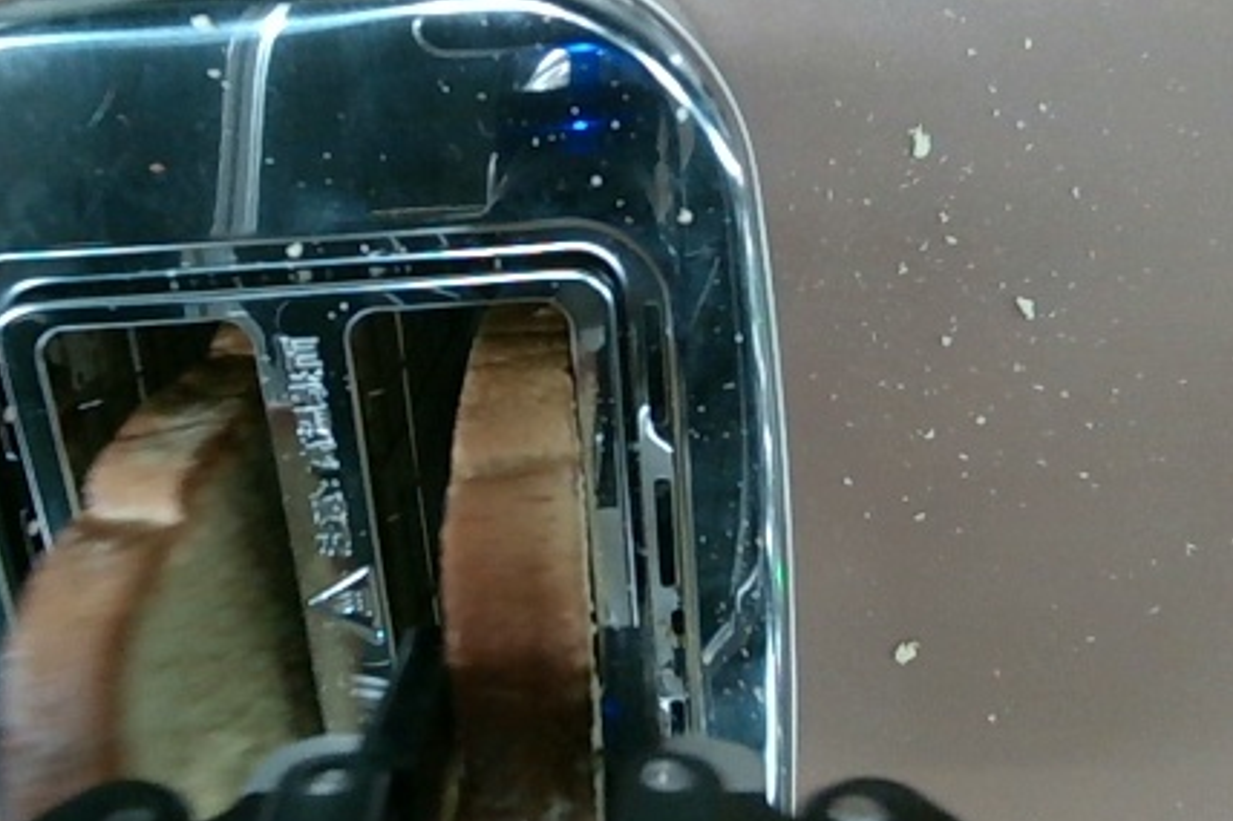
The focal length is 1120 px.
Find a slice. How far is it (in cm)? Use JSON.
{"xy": [514, 537], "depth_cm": 14.9}
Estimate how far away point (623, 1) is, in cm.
16.7
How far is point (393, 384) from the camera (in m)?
0.187
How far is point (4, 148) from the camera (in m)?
0.169
